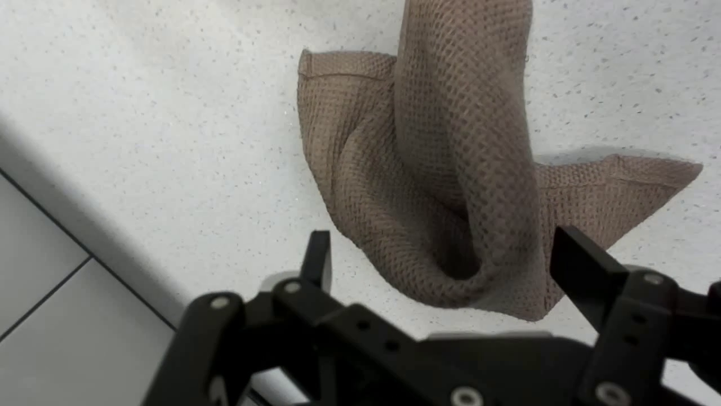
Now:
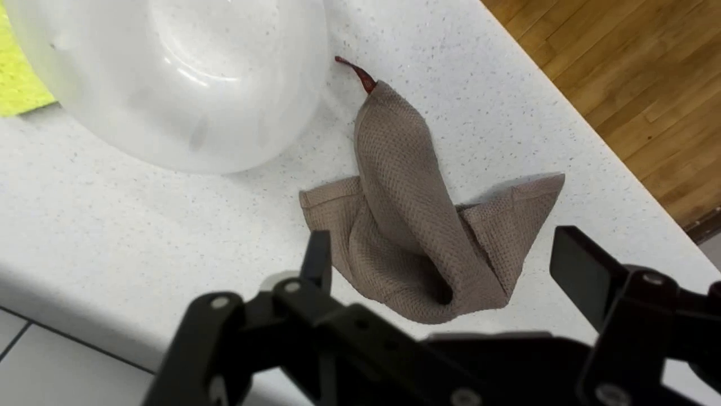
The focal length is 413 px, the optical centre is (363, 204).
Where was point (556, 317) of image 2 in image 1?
hidden
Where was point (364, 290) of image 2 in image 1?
[340, 218]
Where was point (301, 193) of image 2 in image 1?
[305, 53]
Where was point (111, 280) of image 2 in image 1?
[35, 94]
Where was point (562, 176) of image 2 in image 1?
[697, 167]
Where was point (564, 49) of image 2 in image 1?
hidden
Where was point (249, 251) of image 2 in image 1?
[215, 119]
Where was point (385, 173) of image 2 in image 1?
[441, 34]
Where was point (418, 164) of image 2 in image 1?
[501, 43]
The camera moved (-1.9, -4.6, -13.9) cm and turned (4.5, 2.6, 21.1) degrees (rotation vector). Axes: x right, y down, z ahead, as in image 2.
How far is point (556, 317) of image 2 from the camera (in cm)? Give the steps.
Match in image 1: hidden, so can't triangulate
Estimated depth ≈ 53.6 cm
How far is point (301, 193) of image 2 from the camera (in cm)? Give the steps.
Match in image 1: (305, 53)
Lens distortion: small
Corrected for the turn = (305, 53) rotated by (-4.5, -2.6, -21.1) degrees = (244, 120)
Parallax in y = 120 - 193 = -73 px
Pixels from centre = 120 - 204 = -84 px
Depth = (focal length · move down - pixels from centre · move ahead) / parallax = (413 · (-4.6) - (-84) · (-13.9)) / (-73) = (-1899.8 - 1167.6) / (-73) = -3067.4 / (-73) = 42.0 cm
